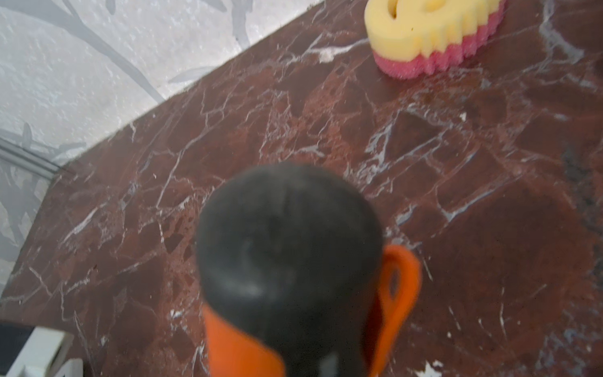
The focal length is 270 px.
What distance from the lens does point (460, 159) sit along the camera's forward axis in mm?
199

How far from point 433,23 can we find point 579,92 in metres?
0.101

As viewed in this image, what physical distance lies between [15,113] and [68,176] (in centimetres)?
15.0

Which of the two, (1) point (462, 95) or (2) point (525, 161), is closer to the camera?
(2) point (525, 161)

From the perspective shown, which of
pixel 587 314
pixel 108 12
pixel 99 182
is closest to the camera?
pixel 587 314

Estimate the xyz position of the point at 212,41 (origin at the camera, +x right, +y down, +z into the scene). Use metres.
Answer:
(-0.146, -0.221, 0.447)

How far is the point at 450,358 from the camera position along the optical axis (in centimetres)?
15.2

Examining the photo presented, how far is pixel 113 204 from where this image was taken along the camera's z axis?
408 mm

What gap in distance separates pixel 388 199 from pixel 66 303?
0.439m

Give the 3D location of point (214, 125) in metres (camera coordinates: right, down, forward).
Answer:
(-0.119, -0.079, 0.369)

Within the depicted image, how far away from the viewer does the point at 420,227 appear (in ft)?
0.624

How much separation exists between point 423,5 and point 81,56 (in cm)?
52.0

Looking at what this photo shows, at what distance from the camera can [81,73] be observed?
0.475m

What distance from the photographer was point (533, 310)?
147 millimetres

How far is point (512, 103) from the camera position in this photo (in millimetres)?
200

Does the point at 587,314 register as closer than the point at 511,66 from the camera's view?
Yes

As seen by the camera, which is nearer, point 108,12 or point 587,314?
point 587,314

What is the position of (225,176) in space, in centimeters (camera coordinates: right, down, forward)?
(-8.8, -1.2, 31.0)

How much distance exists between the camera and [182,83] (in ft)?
1.637

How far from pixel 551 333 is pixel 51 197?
773 mm

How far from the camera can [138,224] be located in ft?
1.159

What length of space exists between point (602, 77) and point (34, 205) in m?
0.933

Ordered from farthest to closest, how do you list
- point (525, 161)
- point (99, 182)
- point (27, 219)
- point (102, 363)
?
point (27, 219) → point (99, 182) → point (102, 363) → point (525, 161)
